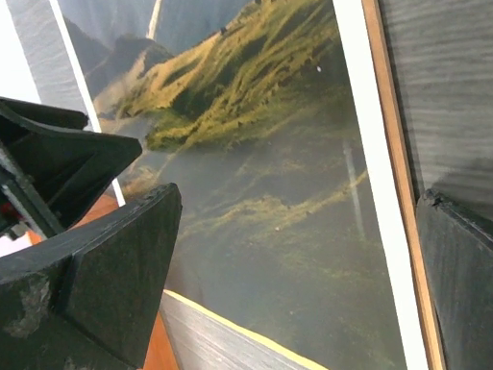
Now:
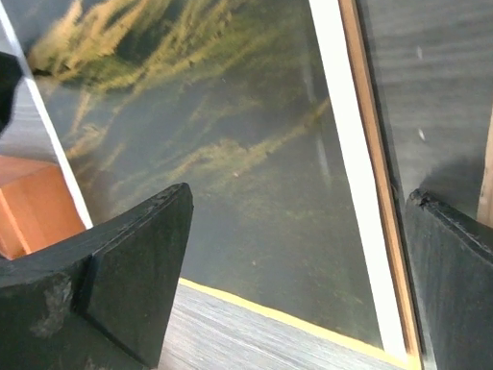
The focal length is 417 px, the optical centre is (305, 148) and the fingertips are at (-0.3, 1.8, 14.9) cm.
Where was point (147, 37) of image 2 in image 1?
[201, 96]
